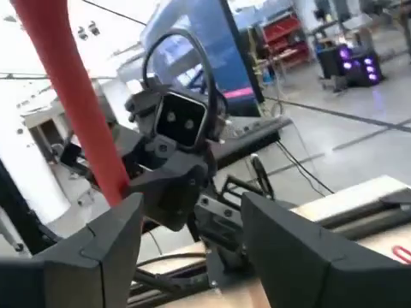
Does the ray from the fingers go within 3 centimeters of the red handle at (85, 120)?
No

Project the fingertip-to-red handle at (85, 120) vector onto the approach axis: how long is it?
About 5.2 centimeters

